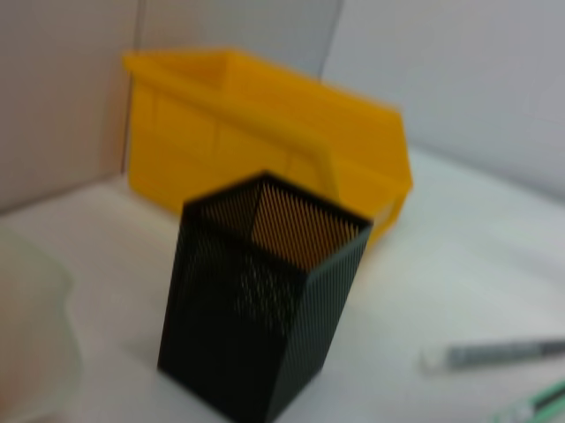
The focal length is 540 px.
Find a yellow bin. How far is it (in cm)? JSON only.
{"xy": [221, 116], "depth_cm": 38.8}
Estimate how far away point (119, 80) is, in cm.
42.6
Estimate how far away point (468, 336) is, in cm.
40.9
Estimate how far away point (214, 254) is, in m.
0.260
